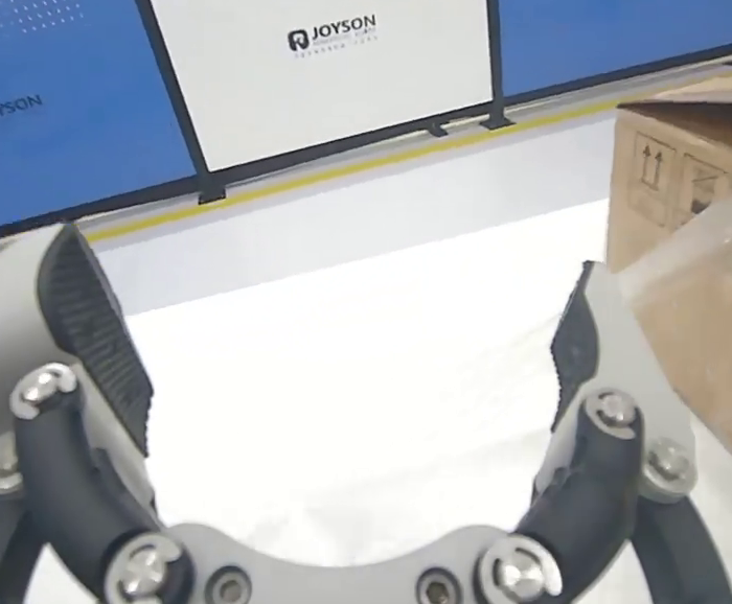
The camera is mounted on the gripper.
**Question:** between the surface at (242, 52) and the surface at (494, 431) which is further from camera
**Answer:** Probably the surface at (242, 52).

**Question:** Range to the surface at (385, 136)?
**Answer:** The surface at (385, 136) sits about 8.0ft away.

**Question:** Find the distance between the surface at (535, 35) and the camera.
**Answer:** Close to 7.5ft.

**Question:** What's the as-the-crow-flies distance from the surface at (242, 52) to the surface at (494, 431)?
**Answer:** Approximately 7.1ft.

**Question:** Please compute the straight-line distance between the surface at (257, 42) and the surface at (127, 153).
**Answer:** Looks like 2.6ft.

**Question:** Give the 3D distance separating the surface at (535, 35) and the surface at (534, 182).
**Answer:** That's roughly 2.9ft.

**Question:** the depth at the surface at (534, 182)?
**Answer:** Around 6.5ft.

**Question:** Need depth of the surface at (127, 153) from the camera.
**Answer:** 7.0ft.

